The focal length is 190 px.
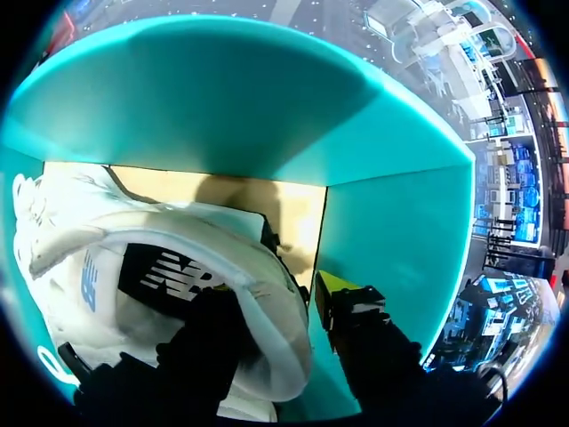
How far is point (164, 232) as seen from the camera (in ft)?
0.21

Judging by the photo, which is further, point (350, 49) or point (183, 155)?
point (350, 49)

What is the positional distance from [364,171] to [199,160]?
97 millimetres

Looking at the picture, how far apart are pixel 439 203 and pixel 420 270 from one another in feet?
0.11

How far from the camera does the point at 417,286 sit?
2.84 inches

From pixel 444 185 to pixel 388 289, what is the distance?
0.07 meters

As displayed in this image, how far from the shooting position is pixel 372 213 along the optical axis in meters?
0.11

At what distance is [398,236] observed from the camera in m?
0.09

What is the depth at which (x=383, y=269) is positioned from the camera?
0.320ft

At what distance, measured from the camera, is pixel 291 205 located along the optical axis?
0.17 meters

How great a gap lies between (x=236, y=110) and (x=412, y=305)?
113 millimetres

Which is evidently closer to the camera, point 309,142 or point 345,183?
point 309,142

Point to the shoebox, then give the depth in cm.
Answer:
(231, 98), 4.1 cm

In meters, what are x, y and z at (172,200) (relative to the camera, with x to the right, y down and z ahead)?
(-0.096, -0.004, 0.134)

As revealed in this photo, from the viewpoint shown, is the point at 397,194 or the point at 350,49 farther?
the point at 350,49

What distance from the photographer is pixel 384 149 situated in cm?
6.4

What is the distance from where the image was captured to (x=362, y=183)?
126 millimetres

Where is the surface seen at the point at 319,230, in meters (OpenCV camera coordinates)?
(0.030, 0.025, 0.178)
